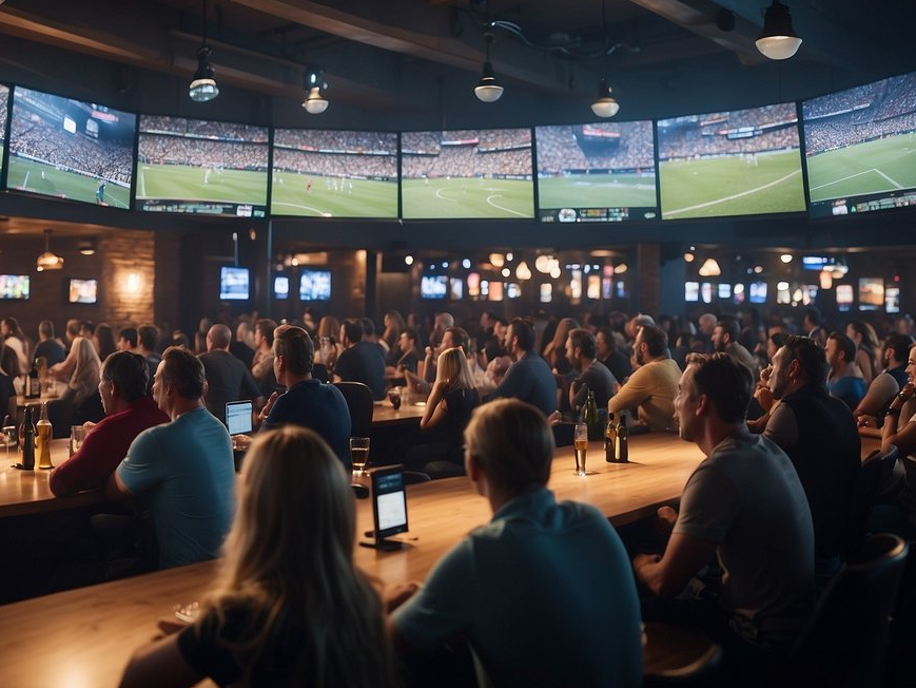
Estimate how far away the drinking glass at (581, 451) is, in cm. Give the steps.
Edge pixels: (581, 420), (581, 476)
True span ~ 28.8 cm
Span in the image = 476 - 420 = 56 px
Focal length ~ 840 px
Distance from the camera = focal length * true span / span in the image = 840 * 28.8 / 56 = 432.0 cm
